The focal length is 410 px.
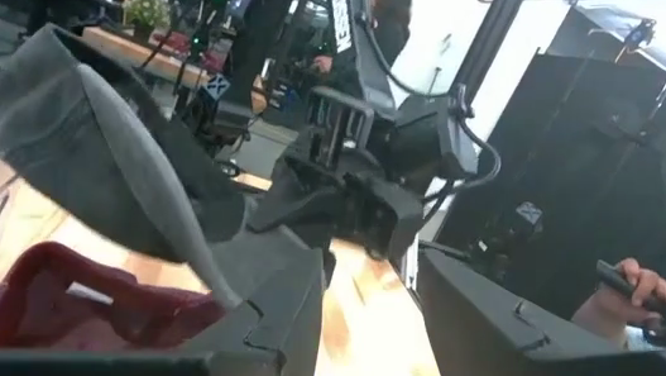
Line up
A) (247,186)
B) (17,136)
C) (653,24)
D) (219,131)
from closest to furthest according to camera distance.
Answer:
(17,136) < (219,131) < (247,186) < (653,24)

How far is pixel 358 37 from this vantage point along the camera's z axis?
17.82 inches

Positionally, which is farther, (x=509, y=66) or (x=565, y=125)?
(x=509, y=66)

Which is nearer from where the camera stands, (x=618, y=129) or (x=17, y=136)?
(x=17, y=136)

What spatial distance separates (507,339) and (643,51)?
4.182 meters

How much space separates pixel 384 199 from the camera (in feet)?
1.137

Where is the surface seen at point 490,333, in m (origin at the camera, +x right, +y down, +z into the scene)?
(0.026, 0.024, 0.067)

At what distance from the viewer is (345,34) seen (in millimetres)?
449

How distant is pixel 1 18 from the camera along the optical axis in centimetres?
366.9

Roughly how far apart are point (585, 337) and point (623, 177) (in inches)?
91.57

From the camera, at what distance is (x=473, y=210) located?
2.965m

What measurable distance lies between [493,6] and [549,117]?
2.191 meters

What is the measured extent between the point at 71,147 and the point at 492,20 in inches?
24.74

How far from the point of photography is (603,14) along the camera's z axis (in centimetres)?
340.2

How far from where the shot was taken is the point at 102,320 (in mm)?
300

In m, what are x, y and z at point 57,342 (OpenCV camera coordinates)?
(-0.189, 0.106, 0.277)

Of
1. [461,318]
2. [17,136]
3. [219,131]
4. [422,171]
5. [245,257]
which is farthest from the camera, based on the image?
[219,131]

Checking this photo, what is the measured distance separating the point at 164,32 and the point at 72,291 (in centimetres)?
199.0

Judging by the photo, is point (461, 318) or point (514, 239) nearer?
point (461, 318)

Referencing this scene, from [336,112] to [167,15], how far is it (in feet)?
6.531

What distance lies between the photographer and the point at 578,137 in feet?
7.468

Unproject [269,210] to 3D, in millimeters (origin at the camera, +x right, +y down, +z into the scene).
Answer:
(-48, 17, 309)

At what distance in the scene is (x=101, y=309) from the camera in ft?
0.989
